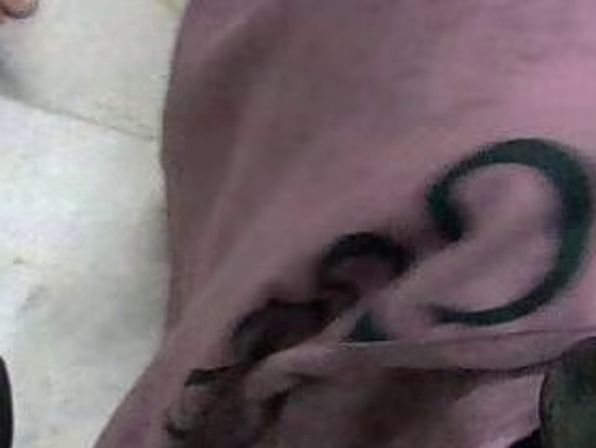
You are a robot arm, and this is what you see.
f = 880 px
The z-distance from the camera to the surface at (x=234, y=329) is 24.5cm.
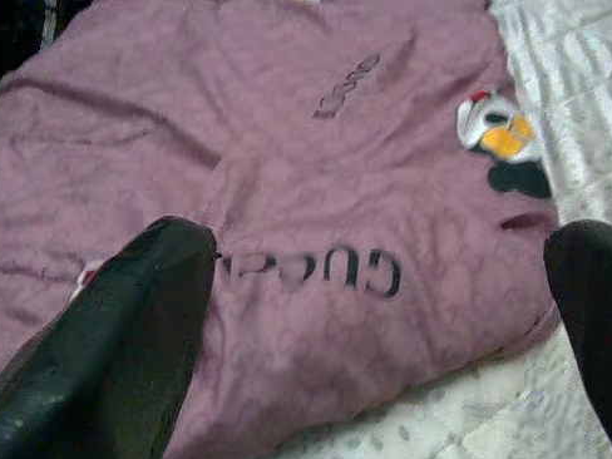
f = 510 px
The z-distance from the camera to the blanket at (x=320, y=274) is 25.5cm.
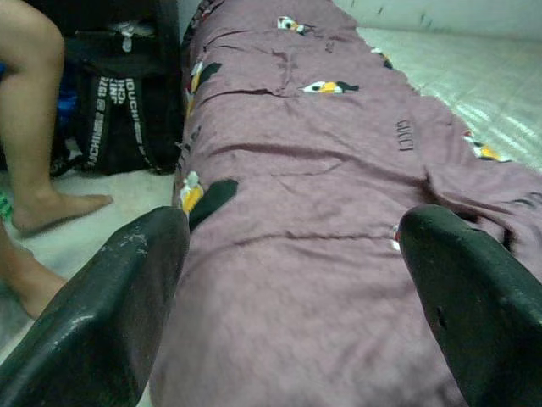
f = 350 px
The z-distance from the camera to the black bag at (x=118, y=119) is 101.4cm.
